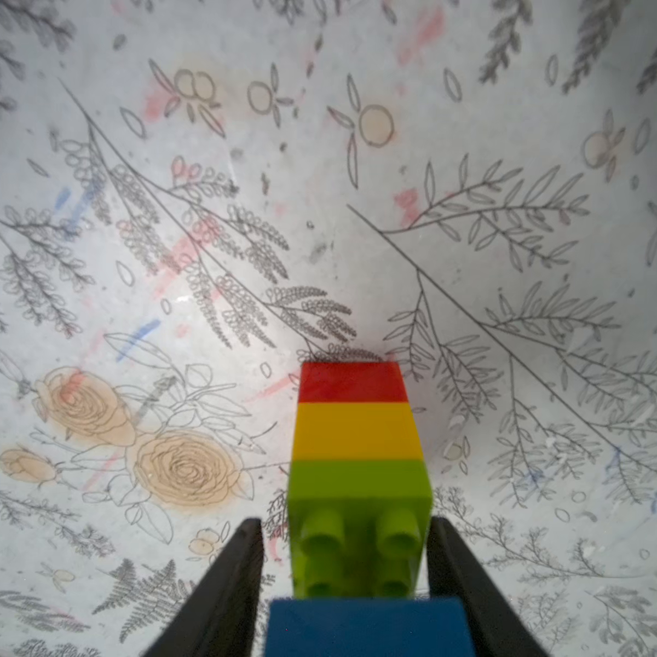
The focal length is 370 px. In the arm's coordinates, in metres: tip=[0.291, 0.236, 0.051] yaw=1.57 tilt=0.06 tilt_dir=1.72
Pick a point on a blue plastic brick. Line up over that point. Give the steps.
Blue plastic brick: at (370, 628)
Going straight down, the gripper lands at: (346, 538)
Gap right in the image ≈ 0.002 m
Gap up in the image ≈ 0.024 m (measured in the arm's xy plane; from this camera angle, the point appears below the landing spot)
Image right, in the arm's axes = (cos(yaw), sin(yaw)) = (cos(1.57), sin(1.57)) = (0.001, 1.000)
Image up, in the arm's axes = (-sin(yaw), cos(yaw)) = (-1.000, 0.001)
Move = gap right * image right + gap up * image up = 0.002 * (0.001, 1.000) + 0.024 * (-1.000, 0.001) = (-0.024, 0.002) m
Goal = tip + move = (0.291, 0.236) + (-0.024, 0.002) = (0.267, 0.238) m
Distance to move = sqrt((-0.024)^2 + 0.002^2) = 0.024 m
Lined up already (within 0.02 m)? 0.024 >= 0.02, so no
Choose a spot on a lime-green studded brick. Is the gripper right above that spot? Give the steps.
Lime-green studded brick: at (357, 483)
Going straight down, the gripper lands at: (346, 538)
Gap right in the image ≈ 0.002 m
Gap up in the image ≈ 0.023 m
Image right, in the arm's axes = (cos(yaw), sin(yaw)) = (cos(1.57), sin(1.57)) = (0.001, 1.000)
Image up, in the arm's axes = (-sin(yaw), cos(yaw)) = (-1.000, 0.001)
Move = gap right * image right + gap up * image up = 0.002 * (0.001, 1.000) + 0.023 * (-1.000, 0.001) = (-0.023, 0.002) m
Goal = tip + move = (0.291, 0.236) + (-0.023, 0.002) = (0.268, 0.238) m
Distance to move = sqrt((-0.023)^2 + 0.002^2) = 0.023 m
Lined up (within 0.02 m)? 0.023 >= 0.02, so no
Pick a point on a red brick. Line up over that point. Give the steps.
Red brick: at (349, 382)
Going straight down, the gripper lands at: (346, 538)
Gap right in the image ≈ 0.003 m
Gap up in the image ≈ 0.026 m
Image right, in the arm's axes = (cos(yaw), sin(yaw)) = (cos(1.57), sin(1.57)) = (0.001, 1.000)
Image up, in the arm's axes = (-sin(yaw), cos(yaw)) = (-1.000, 0.001)
Move = gap right * image right + gap up * image up = 0.003 * (0.001, 1.000) + 0.026 * (-1.000, 0.001) = (-0.026, 0.003) m
Goal = tip + move = (0.291, 0.236) + (-0.026, 0.003) = (0.265, 0.239) m
Distance to move = sqrt((-0.026)^2 + 0.003^2) = 0.026 m
Lined up already (within 0.02 m)? 0.026 >= 0.02, so no
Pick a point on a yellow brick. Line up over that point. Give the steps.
Yellow brick: at (355, 430)
Going straight down, the gripper lands at: (346, 538)
Gap right in the image ≈ 0.003 m
Gap up in the image ≈ 0.024 m
Image right, in the arm's axes = (cos(yaw), sin(yaw)) = (cos(1.57), sin(1.57)) = (0.001, 1.000)
Image up, in the arm's axes = (-sin(yaw), cos(yaw)) = (-1.000, 0.001)
Move = gap right * image right + gap up * image up = 0.003 * (0.001, 1.000) + 0.024 * (-1.000, 0.001) = (-0.024, 0.003) m
Goal = tip + move = (0.291, 0.236) + (-0.024, 0.003) = (0.267, 0.239) m
Distance to move = sqrt((-0.024)^2 + 0.003^2) = 0.024 m
Lined up already (within 0.02 m)? 0.024 >= 0.02, so no
